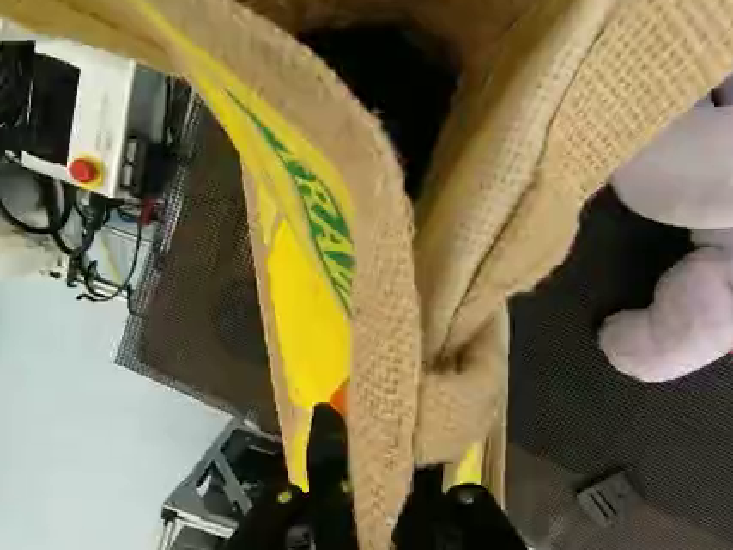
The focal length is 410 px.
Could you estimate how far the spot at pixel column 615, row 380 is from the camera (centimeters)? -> 42.8
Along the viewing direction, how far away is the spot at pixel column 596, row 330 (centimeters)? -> 42.0
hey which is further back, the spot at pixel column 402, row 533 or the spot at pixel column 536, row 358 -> spot at pixel column 536, row 358
